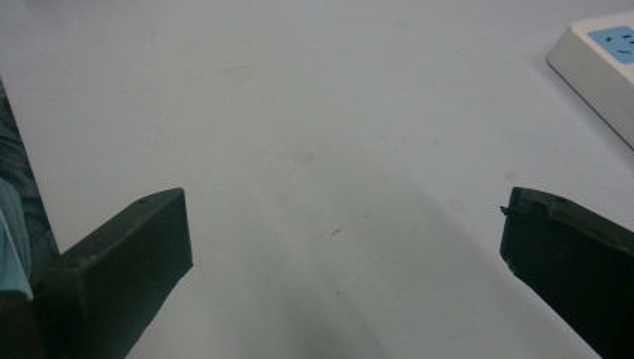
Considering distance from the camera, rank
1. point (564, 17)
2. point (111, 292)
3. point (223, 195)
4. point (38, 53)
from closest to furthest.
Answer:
point (111, 292) → point (223, 195) → point (38, 53) → point (564, 17)

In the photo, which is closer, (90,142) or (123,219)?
(123,219)

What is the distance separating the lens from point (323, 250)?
16.6 cm

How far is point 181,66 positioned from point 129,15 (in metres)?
0.09

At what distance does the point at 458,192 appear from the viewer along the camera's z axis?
18.6 centimetres

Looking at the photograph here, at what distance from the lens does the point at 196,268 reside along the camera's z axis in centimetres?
15.9

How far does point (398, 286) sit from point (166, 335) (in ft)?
0.36

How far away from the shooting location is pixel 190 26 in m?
0.26

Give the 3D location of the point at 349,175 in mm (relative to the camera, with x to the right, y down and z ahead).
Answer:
(20, -3, 190)

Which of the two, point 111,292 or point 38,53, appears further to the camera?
point 38,53

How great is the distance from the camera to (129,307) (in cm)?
6.8

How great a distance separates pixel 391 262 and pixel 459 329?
4.2cm

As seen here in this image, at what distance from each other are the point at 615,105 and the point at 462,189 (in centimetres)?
12.1

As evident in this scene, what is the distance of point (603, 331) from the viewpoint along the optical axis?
6.7 cm

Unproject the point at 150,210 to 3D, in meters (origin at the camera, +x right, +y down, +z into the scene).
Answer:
(-0.039, 0.007, 0.076)

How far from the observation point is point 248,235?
0.555 ft

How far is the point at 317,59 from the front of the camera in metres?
0.24
